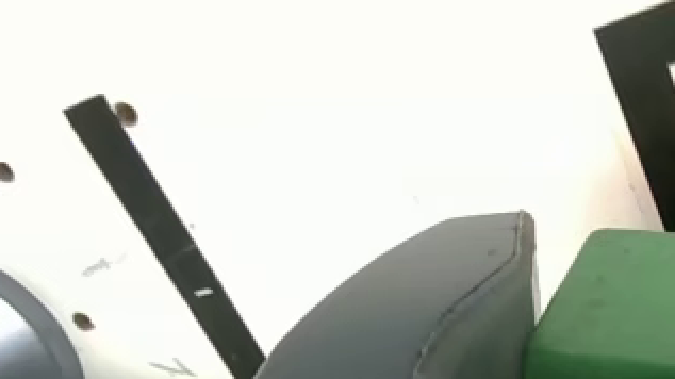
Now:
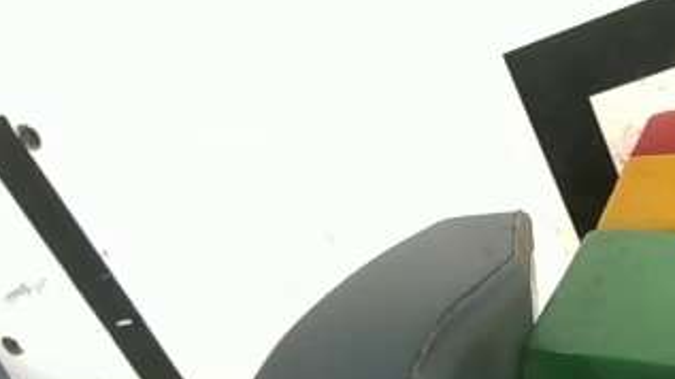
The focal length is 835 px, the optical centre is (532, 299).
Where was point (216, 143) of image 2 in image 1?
[314, 116]
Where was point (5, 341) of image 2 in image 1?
[76, 317]
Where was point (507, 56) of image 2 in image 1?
[597, 31]
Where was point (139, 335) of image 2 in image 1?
[218, 304]
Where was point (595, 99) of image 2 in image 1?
[673, 67]
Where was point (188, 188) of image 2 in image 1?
[282, 159]
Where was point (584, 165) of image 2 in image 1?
[662, 128]
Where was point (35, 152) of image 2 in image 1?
[129, 128]
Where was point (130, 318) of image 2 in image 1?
[211, 287]
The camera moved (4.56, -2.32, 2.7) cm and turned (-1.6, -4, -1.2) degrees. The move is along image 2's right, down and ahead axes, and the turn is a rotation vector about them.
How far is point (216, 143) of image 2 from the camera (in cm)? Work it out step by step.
In image 1: (314, 116)
Lens distortion: small
Without the rotation = (314, 116) rotated by (1.6, 4, 1.2) degrees = (378, 91)
Parallax in x = 378 - 216 = 162 px
Pixels from centre = 378 - 532 = -154 px
Depth = (focal length × move right - pixels from centre × move ahead) / parallax = (835 × 4.56 - (-154) × 2.7) / 162 = (3807.6 - (-415.8)) / 162 = 4223.4 / 162 = 26.1 cm
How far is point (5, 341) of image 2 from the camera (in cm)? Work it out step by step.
In image 1: (76, 317)
Lens distortion: small
Without the rotation = (76, 317) rotated by (1.6, 4, 1.2) degrees = (149, 285)
Parallax in x = 149 - 5 = 144 px
Pixels from centre = 149 - 532 = -383 px
Depth = (focal length × move right - pixels from centre × move ahead) / parallax = (835 × 4.56 - (-383) × 2.7) / 144 = (3807.6 - (-1034.1)) / 144 = 4841.7 / 144 = 33.6 cm
